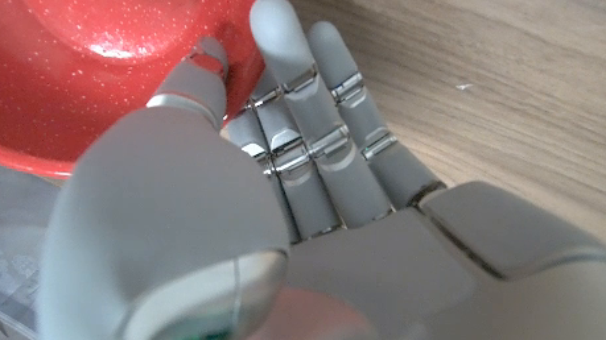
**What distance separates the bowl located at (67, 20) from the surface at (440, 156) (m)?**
0.238 m

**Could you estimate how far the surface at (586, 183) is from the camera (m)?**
0.188 m

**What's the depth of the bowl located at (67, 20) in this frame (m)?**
0.151 m

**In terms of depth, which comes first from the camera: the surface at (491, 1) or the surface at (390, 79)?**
the surface at (491, 1)

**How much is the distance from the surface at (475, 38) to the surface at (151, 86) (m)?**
0.172 m

